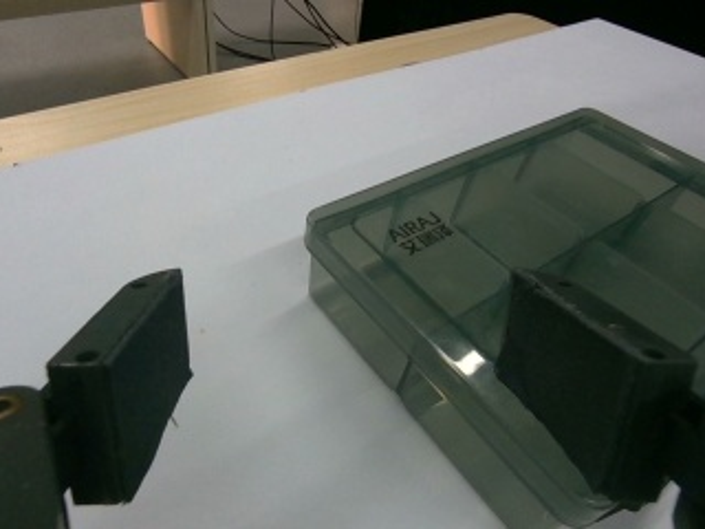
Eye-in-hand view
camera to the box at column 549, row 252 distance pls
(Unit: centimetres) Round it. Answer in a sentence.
The range from the camera to the box at column 549, row 252 is 21 cm.

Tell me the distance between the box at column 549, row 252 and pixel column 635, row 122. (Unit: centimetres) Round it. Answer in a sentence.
As the crow flies, the box at column 549, row 252 to pixel column 635, row 122 is 26 cm.

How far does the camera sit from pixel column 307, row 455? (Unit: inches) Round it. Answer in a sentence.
Pixel column 307, row 455 appears at a camera distance of 7 in.

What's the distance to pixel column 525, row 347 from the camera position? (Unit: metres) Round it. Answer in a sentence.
From the lens, pixel column 525, row 347 is about 0.10 m away.

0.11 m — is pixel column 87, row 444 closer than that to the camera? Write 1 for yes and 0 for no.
1

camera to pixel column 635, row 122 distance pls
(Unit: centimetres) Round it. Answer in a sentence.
The estimated depth of pixel column 635, row 122 from the camera is 39 cm.

